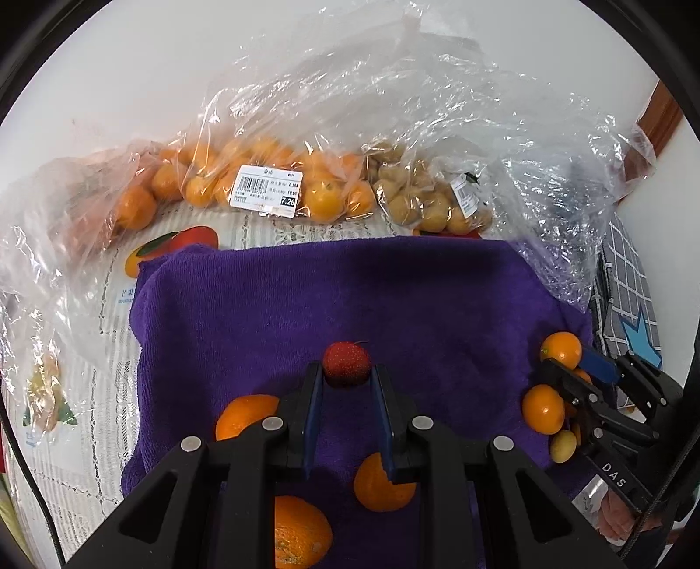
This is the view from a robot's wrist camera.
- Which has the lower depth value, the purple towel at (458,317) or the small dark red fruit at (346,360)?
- The small dark red fruit is closer.
